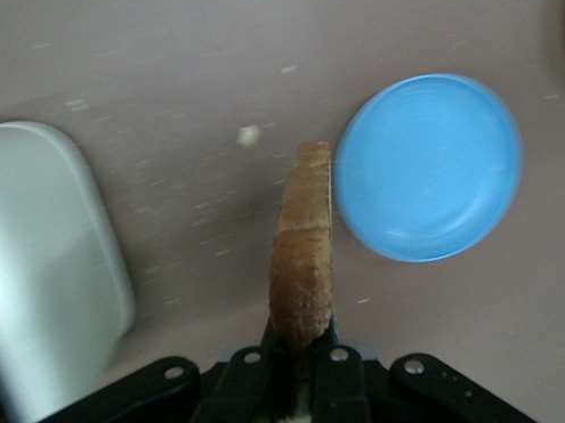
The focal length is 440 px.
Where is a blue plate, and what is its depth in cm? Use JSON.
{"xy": [427, 160], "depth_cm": 47.3}
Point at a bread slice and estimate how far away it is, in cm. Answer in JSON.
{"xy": [300, 271], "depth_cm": 12.9}
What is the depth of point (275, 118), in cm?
43.8
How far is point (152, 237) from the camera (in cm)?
43.6
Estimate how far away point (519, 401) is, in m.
0.568
